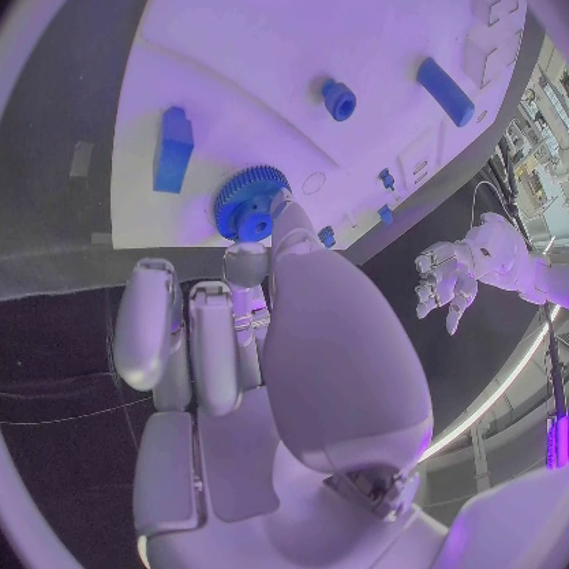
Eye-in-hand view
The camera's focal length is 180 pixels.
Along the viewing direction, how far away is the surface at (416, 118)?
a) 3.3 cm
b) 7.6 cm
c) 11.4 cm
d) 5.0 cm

c

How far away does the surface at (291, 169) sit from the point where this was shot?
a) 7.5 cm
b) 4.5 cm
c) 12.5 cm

c

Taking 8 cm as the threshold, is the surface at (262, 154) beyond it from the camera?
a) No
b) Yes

b

